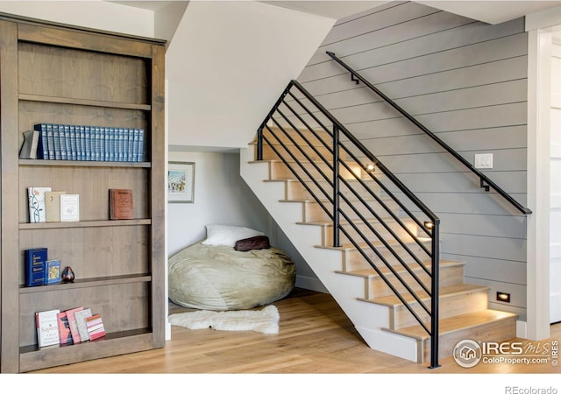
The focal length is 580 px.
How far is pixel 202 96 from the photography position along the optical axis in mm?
4621

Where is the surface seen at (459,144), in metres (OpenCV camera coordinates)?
(1.42, -0.42, 4.59)

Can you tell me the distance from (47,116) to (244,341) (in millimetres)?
2007

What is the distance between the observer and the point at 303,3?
13.2 ft

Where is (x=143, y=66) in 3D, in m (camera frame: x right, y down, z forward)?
(-0.96, -0.92, 4.07)

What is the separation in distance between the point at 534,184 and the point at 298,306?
2.28 metres

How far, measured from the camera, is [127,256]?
159 inches

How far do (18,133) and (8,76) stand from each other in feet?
1.17

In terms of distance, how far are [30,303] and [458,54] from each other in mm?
3629

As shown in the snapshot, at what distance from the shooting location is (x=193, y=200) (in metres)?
6.05

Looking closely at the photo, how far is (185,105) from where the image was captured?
4633 mm

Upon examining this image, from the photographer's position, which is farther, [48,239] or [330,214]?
[330,214]

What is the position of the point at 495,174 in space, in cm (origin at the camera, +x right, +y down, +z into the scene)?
(162, -17, 436)

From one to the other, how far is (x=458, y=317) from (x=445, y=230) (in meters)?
0.84

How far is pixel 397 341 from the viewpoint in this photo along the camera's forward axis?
3.73m

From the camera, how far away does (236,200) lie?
250 inches

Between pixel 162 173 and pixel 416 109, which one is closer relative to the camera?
pixel 162 173

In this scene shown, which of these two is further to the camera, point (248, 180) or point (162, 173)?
point (248, 180)

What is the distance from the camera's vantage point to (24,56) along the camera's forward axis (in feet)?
11.9

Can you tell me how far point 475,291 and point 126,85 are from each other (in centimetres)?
294

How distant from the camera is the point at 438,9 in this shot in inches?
171
